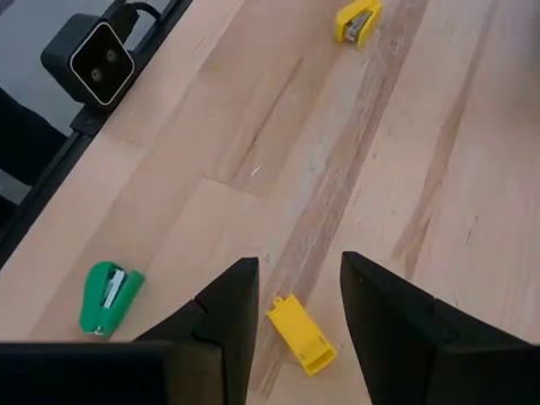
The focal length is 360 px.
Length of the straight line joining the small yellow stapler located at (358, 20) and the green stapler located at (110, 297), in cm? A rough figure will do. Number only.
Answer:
25
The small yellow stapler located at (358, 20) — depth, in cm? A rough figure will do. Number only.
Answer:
26
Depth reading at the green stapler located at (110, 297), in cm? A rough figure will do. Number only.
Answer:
20
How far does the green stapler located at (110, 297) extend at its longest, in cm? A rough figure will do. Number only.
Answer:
4
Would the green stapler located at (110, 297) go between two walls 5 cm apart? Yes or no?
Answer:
yes
